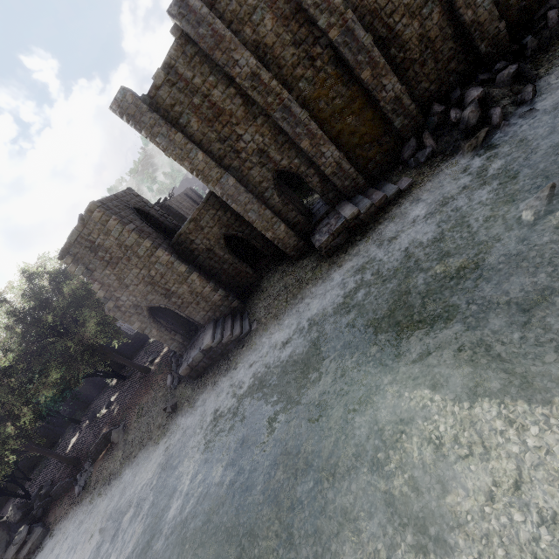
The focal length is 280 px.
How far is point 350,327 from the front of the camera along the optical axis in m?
12.4

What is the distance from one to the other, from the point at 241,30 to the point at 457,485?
61.2 feet

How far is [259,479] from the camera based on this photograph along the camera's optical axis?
11.0 m

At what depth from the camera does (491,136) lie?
12695 millimetres

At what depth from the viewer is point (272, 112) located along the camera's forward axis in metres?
14.3

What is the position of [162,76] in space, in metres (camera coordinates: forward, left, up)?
(13.49, 5.67, 9.80)

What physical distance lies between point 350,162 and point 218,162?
7.47 meters

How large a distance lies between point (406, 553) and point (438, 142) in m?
16.5

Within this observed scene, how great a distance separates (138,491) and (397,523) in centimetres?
1604

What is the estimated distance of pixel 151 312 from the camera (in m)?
19.0

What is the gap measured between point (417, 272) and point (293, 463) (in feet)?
29.2

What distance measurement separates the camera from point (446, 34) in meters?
13.8

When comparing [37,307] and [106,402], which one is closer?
[37,307]

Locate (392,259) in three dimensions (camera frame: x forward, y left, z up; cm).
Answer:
(1296, -525, 91)

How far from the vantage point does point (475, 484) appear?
6.46 m

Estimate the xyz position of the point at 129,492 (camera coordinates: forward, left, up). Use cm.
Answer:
(1705, 914, -1297)

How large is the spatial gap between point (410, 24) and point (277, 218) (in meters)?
11.3

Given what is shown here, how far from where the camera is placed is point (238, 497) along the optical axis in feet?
37.0

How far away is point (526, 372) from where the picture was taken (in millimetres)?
7066

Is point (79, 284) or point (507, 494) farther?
point (79, 284)

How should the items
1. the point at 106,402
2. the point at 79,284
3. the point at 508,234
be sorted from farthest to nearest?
the point at 106,402, the point at 79,284, the point at 508,234

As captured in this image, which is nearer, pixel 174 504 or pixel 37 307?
pixel 174 504

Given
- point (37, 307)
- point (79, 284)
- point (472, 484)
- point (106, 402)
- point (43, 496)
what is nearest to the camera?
point (472, 484)
